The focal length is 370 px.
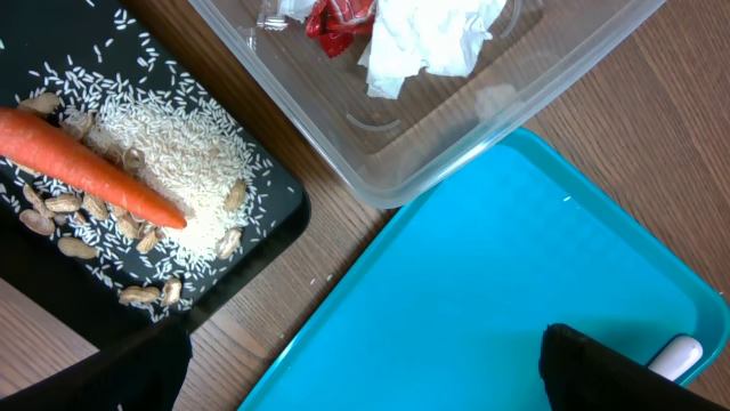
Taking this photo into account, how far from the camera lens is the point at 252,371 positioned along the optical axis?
1.036 feet

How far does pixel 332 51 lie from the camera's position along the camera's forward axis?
239 mm

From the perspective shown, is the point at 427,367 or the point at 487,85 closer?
the point at 487,85

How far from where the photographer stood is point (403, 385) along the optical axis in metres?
0.324

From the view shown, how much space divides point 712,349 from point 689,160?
0.166m

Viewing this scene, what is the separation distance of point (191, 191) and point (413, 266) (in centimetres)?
17.4

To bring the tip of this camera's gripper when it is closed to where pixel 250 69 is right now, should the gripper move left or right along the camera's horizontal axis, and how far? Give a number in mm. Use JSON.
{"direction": "left", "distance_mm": 51}

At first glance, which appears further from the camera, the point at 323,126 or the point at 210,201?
the point at 210,201

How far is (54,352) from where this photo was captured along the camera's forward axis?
300 millimetres

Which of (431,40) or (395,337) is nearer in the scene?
(431,40)

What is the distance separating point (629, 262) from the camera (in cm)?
30.5

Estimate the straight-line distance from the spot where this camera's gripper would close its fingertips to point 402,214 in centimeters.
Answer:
18.2

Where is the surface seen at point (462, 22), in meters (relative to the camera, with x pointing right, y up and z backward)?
(0.057, 0.110, -0.221)

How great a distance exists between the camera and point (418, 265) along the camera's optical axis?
295 mm

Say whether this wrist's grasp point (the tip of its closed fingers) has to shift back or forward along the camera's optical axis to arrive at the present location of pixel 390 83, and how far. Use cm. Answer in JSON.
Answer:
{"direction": "forward", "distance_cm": 13.5}

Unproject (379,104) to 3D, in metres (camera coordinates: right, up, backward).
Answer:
(0.009, 0.072, -0.262)

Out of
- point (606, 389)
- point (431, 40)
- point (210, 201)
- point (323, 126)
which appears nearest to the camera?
point (606, 389)

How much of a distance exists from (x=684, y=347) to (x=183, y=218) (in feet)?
1.382

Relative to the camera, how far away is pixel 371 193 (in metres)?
0.182

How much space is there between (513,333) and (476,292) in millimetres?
54

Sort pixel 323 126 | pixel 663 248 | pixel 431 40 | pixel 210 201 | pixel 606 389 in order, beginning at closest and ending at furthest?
pixel 606 389 < pixel 323 126 < pixel 431 40 < pixel 210 201 < pixel 663 248

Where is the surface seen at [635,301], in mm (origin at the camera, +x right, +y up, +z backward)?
(231, -82, -314)

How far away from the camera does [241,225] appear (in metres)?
0.276

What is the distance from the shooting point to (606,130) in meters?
0.278

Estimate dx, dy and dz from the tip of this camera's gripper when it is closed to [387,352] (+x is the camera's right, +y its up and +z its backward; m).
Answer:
(0.018, -0.090, -0.219)

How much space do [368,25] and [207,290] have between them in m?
0.227

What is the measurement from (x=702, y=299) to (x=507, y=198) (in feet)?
0.644
